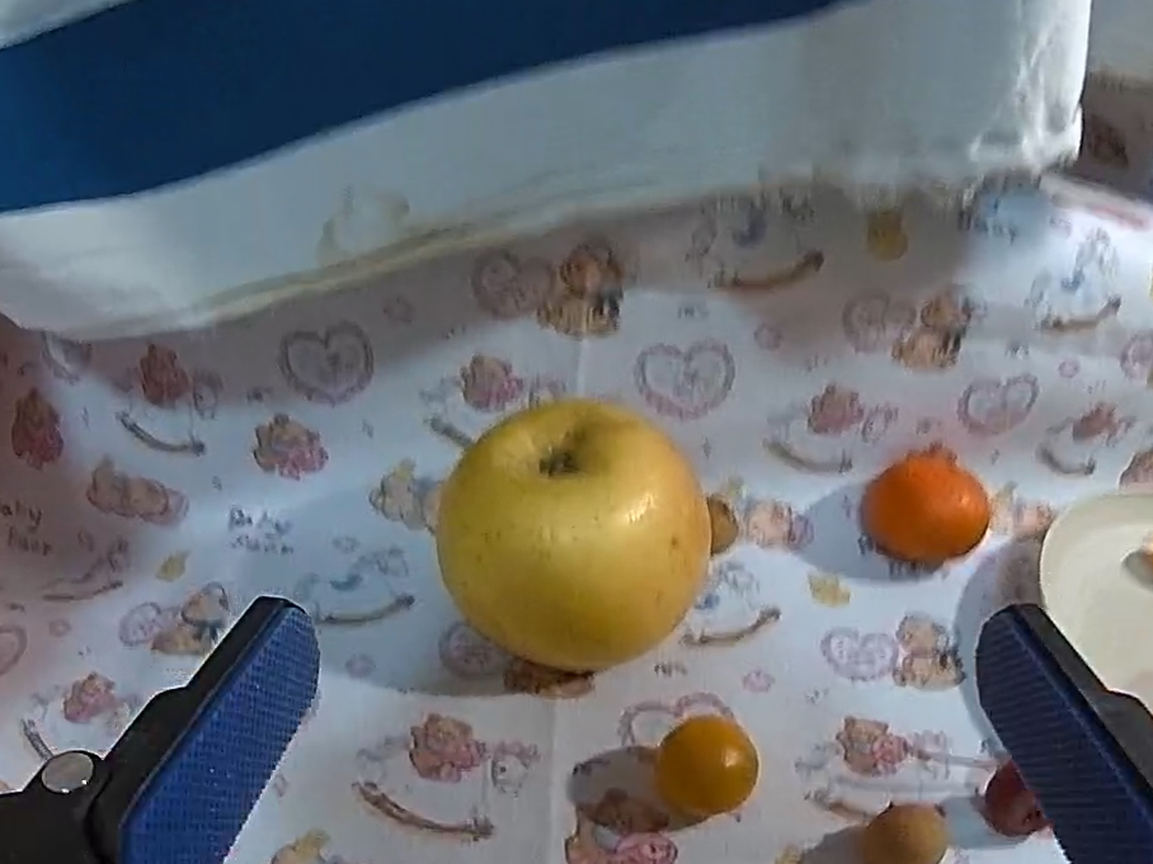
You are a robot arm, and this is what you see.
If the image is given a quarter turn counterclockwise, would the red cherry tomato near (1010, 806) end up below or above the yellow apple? above
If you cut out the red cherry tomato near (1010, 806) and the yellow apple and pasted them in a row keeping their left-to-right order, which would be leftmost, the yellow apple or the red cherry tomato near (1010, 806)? the yellow apple
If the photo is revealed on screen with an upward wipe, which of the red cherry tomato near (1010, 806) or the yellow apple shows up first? the red cherry tomato
